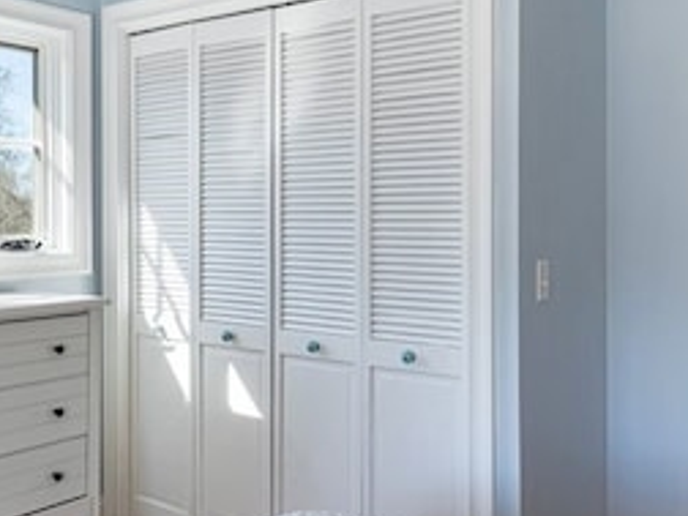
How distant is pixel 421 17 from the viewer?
2.40m

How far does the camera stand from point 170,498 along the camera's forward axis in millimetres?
3132

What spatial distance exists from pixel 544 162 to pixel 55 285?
72.1 inches

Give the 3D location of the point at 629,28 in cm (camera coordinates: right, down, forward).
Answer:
(91, -73, 267)

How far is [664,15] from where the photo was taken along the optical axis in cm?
261

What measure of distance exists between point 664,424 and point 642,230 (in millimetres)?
607

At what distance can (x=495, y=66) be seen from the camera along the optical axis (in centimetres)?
226

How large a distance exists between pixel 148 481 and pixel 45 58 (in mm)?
1656

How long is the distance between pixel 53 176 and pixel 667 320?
2228 mm

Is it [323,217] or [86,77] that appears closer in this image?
[323,217]

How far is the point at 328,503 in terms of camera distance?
2.69 meters

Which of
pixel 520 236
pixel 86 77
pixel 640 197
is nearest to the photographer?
pixel 520 236

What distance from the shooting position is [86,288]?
10.5 feet

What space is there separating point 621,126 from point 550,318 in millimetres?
729

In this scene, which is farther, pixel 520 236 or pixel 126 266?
pixel 126 266

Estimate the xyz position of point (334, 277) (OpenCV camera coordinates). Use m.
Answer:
(-0.03, 0.06, 2.63)

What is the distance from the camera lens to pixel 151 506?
320cm

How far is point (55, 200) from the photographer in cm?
317

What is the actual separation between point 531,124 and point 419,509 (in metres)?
1.14

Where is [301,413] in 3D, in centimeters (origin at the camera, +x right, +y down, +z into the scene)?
(-14, 50, 275)

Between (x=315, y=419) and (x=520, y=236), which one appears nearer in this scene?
(x=520, y=236)

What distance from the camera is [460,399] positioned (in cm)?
237

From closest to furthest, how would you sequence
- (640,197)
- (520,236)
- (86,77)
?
(520,236) < (640,197) < (86,77)
